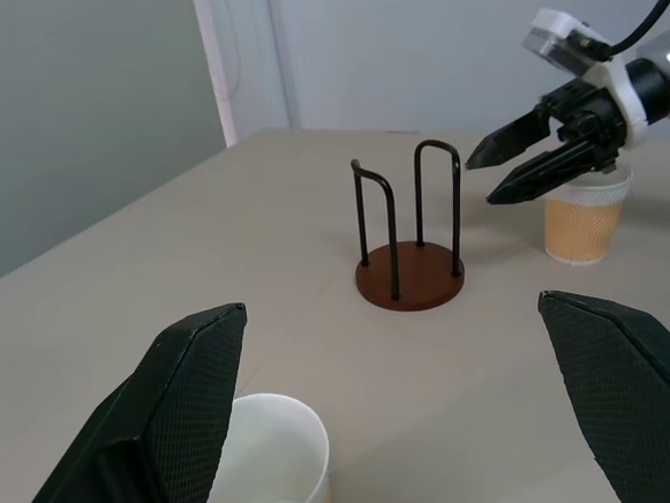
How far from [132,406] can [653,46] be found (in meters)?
0.39

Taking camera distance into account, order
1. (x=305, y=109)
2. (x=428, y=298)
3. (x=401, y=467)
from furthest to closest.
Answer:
(x=305, y=109) → (x=428, y=298) → (x=401, y=467)

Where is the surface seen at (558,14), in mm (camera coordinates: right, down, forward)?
(147, -156, 296)

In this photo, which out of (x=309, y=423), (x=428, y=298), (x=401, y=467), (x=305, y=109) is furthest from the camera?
(x=305, y=109)

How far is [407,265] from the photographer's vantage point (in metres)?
0.42

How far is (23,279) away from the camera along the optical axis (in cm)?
50.0

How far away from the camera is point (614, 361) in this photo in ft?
0.25

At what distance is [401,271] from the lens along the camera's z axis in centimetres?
41.1

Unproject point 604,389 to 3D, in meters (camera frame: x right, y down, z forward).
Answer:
(0.048, 0.024, 0.079)

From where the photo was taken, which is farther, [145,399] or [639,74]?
[639,74]

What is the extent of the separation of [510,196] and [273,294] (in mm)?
218

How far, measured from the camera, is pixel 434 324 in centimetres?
36.5

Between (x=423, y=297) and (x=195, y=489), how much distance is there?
321 mm

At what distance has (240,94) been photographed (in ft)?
3.17

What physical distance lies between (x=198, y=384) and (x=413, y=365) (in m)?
0.28

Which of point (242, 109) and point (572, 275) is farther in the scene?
point (242, 109)

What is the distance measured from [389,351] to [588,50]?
0.25 m

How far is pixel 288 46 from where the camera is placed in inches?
34.47

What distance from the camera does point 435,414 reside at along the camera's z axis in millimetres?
295

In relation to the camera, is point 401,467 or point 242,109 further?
point 242,109

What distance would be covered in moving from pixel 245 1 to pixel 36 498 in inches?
37.95

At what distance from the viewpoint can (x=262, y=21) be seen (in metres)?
0.87

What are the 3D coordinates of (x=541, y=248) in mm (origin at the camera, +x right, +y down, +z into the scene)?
(194, -3, 424)
